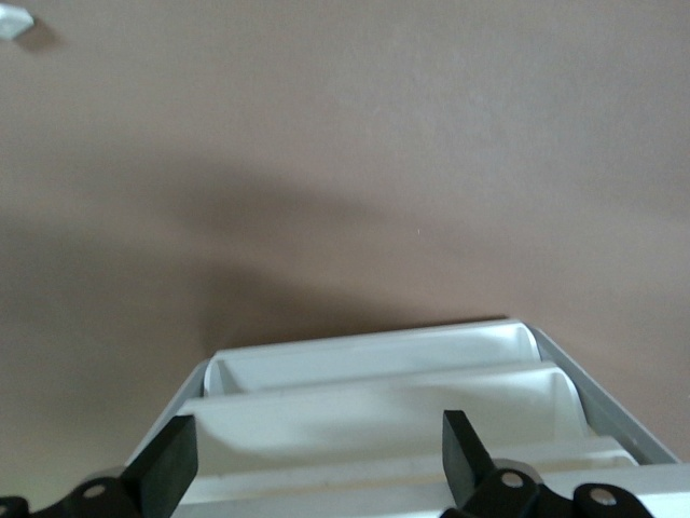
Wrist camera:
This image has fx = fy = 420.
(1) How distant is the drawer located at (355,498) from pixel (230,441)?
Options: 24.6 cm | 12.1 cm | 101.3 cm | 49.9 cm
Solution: 12.1 cm
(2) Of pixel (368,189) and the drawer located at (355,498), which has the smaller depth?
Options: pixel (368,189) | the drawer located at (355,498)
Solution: the drawer located at (355,498)
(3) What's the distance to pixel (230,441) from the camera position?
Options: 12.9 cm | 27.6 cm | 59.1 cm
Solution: 27.6 cm
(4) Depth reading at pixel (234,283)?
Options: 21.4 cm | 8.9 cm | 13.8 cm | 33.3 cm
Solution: 33.3 cm
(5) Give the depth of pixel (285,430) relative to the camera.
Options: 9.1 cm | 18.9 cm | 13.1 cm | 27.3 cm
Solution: 27.3 cm
